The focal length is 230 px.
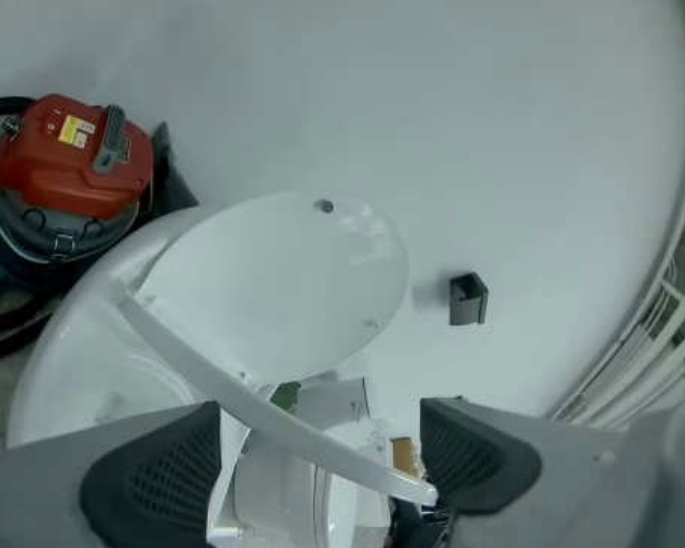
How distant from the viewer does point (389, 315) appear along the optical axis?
1.427ft

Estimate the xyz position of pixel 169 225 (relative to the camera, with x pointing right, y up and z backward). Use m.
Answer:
(-0.248, 0.076, -0.276)

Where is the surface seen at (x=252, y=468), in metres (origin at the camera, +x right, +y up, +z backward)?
(-0.369, -0.813, -0.709)

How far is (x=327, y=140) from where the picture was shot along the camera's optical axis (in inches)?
20.95

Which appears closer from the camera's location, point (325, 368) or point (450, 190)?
point (325, 368)

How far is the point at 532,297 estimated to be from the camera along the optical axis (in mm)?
869

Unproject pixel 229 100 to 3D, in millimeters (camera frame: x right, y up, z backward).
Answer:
(-268, 437, -453)

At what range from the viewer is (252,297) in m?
0.35

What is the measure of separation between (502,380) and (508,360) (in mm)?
284

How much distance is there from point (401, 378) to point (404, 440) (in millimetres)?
1399

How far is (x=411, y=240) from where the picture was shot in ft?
2.31

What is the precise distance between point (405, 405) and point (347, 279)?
4.900 ft

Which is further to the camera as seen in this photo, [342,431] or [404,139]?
[342,431]

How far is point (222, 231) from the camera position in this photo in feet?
0.88

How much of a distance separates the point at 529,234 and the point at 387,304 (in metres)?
0.67

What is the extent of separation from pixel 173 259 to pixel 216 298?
9.1 centimetres

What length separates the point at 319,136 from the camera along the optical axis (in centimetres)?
52.6

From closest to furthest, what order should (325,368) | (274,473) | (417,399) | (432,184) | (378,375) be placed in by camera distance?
1. (325,368)
2. (432,184)
3. (274,473)
4. (378,375)
5. (417,399)

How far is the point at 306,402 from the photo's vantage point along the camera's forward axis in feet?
2.77

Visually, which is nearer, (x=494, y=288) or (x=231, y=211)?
(x=231, y=211)

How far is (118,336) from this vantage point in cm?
21.8

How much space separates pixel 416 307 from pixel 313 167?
0.63m

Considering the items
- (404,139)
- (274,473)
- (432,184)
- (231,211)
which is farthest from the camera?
(274,473)
